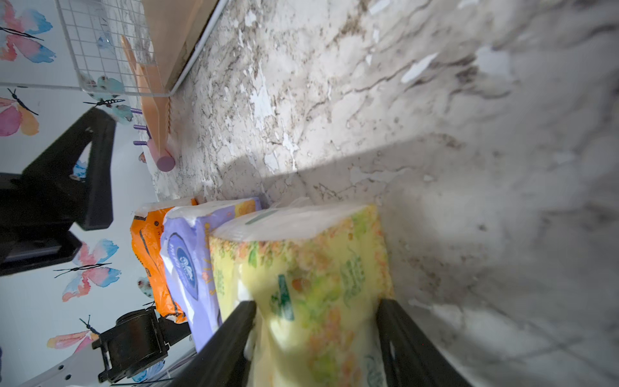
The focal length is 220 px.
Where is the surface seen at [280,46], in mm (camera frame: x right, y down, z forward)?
(-17, -74, 119)

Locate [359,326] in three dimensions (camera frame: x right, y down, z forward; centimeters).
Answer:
(1.8, 4.7, 8.1)

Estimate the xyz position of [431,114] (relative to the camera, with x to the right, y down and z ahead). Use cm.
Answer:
(4.1, -2.5, 7.4)

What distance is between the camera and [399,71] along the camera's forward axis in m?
0.078

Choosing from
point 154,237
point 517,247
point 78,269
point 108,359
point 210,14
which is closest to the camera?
point 517,247

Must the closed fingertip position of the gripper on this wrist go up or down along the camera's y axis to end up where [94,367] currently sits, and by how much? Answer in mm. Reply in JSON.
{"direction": "down", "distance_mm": 194}

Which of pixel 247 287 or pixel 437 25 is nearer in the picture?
pixel 437 25

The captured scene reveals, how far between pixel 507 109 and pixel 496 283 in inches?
2.00

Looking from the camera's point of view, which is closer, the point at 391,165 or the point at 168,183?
the point at 391,165

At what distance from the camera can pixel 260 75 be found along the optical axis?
0.449 ft

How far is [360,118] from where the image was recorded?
0.093 m

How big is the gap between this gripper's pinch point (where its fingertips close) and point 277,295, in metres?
0.027

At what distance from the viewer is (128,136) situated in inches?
24.98

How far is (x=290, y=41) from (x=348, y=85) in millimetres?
44

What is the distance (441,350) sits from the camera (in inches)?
3.54

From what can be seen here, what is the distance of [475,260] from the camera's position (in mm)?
74

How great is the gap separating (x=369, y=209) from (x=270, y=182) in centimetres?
8.5

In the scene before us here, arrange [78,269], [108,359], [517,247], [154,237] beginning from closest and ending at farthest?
1. [517,247]
2. [154,237]
3. [108,359]
4. [78,269]

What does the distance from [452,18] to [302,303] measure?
9.6 centimetres

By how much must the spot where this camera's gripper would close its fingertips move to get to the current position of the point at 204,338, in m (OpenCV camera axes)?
(-0.071, 0.039, 0.047)

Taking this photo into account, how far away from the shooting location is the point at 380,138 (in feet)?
0.291

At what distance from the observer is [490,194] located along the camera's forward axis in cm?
6.7

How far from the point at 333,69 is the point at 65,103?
806 mm

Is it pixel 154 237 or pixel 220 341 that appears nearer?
pixel 220 341

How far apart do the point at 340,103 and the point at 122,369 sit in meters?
0.482

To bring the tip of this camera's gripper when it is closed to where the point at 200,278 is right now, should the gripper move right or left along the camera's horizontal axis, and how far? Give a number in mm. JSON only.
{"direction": "left", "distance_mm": 67}

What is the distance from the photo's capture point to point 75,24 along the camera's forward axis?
0.559 m
